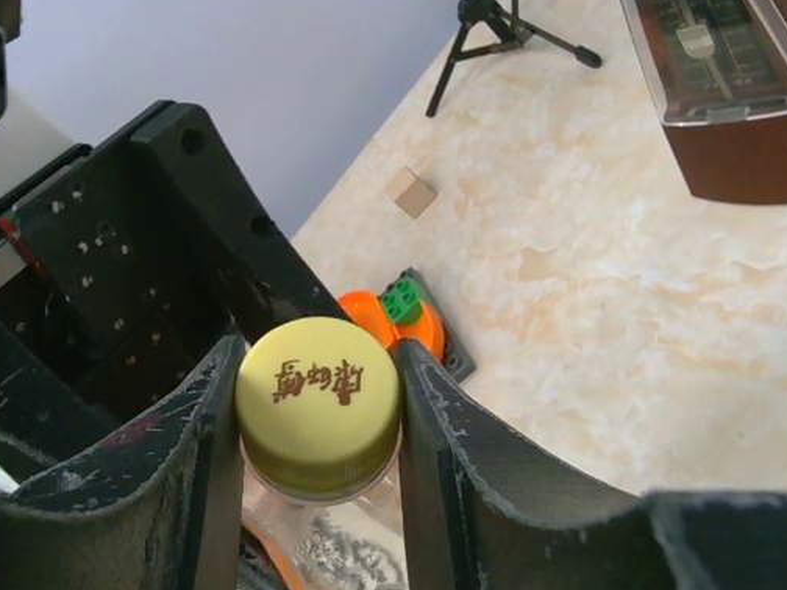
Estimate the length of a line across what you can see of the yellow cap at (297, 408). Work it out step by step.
True size ≈ 2.7 cm
Edges: (236, 408), (398, 408)
Size in pixels = 398 - 236 = 162 px
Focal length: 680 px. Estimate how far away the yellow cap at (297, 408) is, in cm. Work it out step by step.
Depth = focal length * true size / size in pixels = 680 * 2.7 / 162 = 11.3 cm
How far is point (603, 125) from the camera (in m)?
0.51
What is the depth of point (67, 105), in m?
0.68
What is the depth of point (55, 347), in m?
0.19
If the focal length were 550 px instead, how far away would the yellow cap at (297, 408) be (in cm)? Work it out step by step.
Depth = focal length * true size / size in pixels = 550 * 2.7 / 162 = 9.2 cm
